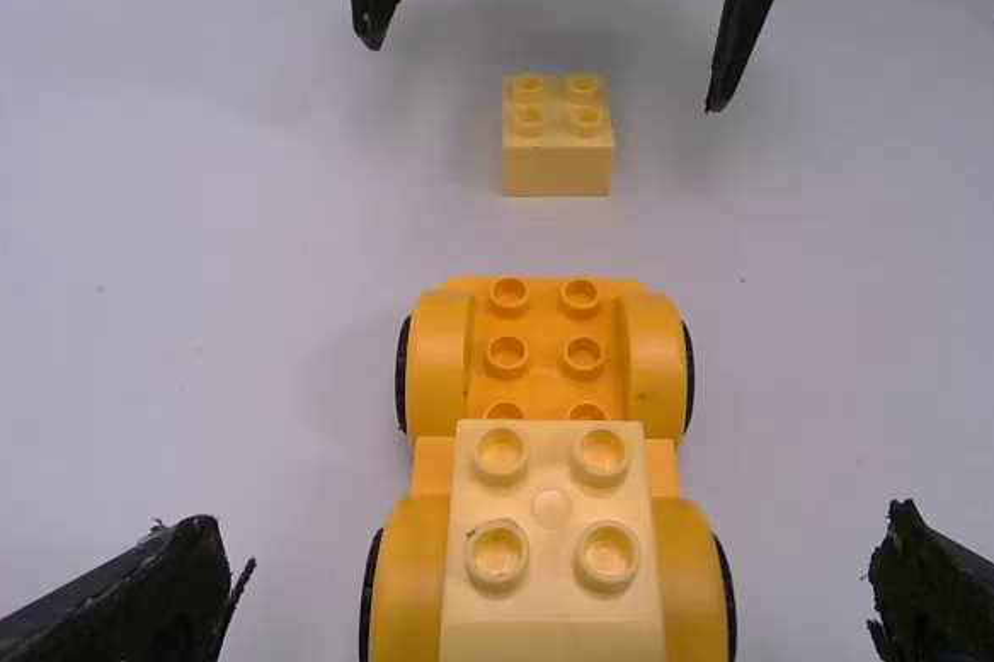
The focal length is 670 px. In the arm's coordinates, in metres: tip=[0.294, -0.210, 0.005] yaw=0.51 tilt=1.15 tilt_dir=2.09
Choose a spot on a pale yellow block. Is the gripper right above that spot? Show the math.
Pale yellow block: at (552, 652)
Spot straight below the gripper: (548, 568)
Error right in the image ≈ 0.000 m
Error up in the image ≈ -0.010 m
Image right, in the arm's axes = (cos(yaw), sin(yaw)) = (cos(0.51), sin(0.51)) = (0.873, 0.488)
Image up, in the arm's axes = (-sin(yaw), cos(yaw)) = (-0.488, 0.873)
Move = error right · image right + error up · image up = 0.000 · (0.873, 0.488) + (-0.010) · (-0.488, 0.873) = (0.005, -0.009) m
New position = tip + move = (0.294, -0.210) + (0.005, -0.009) = (0.299, -0.219) m
Length of the move = √(0.005² + (-0.009)²) = 0.010 m
Lined up (within 0.02 m)? 0.010 < 0.02, so yes
